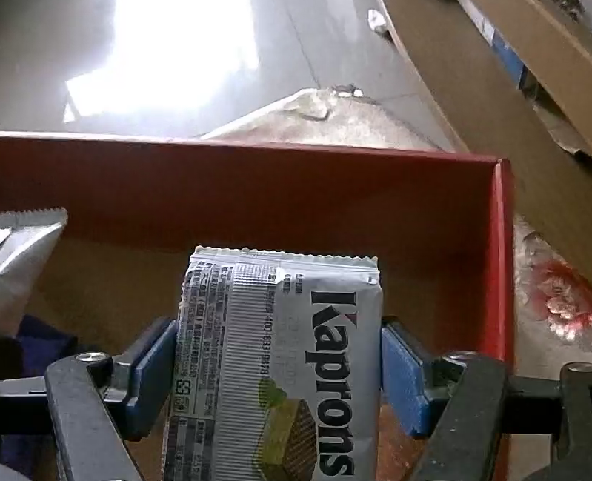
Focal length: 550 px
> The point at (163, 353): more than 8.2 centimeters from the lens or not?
Yes
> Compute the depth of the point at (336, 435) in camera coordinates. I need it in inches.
4.5 inches
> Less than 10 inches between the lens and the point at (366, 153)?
Yes
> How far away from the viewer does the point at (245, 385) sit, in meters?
0.117 meters
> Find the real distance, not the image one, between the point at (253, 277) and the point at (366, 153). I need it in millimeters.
93 millimeters
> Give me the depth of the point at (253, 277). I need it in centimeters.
12.7 centimeters
